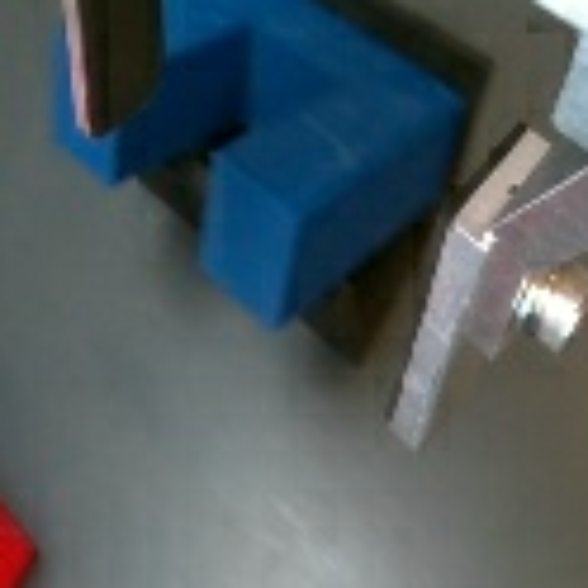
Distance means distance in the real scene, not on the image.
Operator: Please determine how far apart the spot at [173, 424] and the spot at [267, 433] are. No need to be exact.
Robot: about 39 millimeters
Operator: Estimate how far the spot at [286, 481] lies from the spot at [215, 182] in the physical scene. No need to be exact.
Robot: about 101 millimeters
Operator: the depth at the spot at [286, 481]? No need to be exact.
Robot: about 276 millimeters
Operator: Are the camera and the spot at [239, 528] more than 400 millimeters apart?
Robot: no
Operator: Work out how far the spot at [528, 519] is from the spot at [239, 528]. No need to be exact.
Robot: about 101 millimeters
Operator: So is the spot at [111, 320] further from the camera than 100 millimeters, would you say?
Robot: yes
